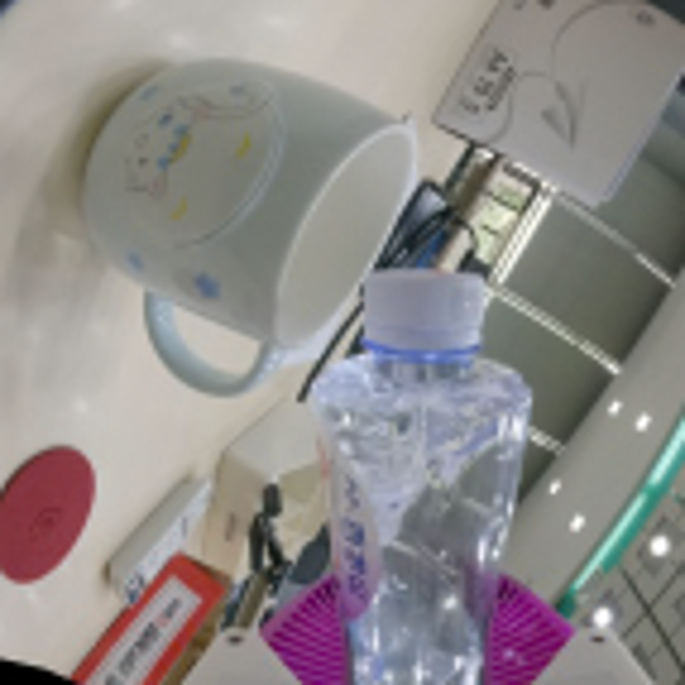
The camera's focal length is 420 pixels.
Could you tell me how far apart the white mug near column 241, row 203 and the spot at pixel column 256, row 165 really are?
0.01 m.
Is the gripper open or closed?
Open, with its fingers apart around the bottle
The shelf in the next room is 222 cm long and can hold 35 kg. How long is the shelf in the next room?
222 cm
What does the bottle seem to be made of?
Clear plastic
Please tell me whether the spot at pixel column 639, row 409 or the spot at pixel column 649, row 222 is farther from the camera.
The spot at pixel column 649, row 222.
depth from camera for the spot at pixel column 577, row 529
3.32 m.
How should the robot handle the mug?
Grip it gently by the handle or body and avoid knocking it, since it could chip or break.
